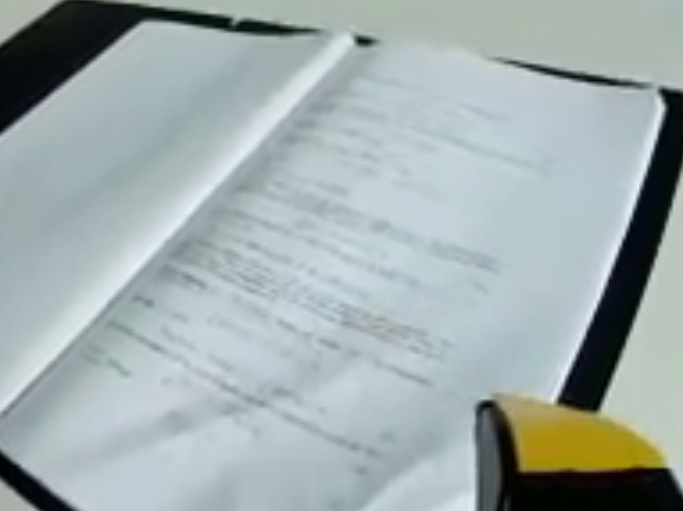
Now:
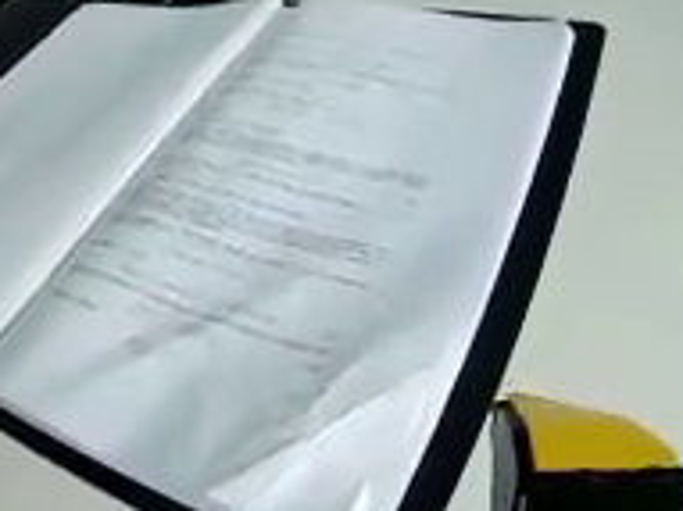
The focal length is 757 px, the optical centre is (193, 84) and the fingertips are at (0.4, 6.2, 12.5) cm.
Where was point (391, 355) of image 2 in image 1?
[447, 465]
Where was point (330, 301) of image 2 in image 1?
[386, 395]
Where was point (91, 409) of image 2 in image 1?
[120, 486]
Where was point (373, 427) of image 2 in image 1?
out of view
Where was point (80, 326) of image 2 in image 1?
[112, 394]
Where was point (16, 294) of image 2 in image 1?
[46, 347]
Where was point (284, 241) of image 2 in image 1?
[340, 319]
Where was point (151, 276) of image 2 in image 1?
[194, 346]
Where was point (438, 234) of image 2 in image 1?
[507, 327]
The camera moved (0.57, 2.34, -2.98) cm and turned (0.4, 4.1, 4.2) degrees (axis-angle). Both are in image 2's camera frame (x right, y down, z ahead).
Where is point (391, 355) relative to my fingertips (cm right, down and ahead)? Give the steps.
Match in image 1: (447, 465)
Lens distortion: too large to triangulate
Estimated depth: about 24.7 cm
Right of the camera: about 6.9 cm
Down from the camera: about 9.5 cm
Offset = (right, down, depth) - fingertips = (6.9, 9.5, 24.7) - (0.4, 6.2, 12.5) = (6.5, 3.3, 12.2) cm
Would closing now pinch that exact spot? no
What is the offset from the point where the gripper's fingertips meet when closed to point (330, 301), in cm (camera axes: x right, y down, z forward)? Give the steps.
Match in image 1: (386, 395)
Lens distortion: too large to triangulate
Estimated depth: about 27.6 cm
Right of the camera: about 5.2 cm
Down from the camera: about 8.3 cm
Offset = (right, down, depth) - fingertips = (5.2, 8.3, 27.6) - (0.4, 6.2, 12.5) = (4.8, 2.1, 15.1) cm
Would closing now pinch that exact spot? no
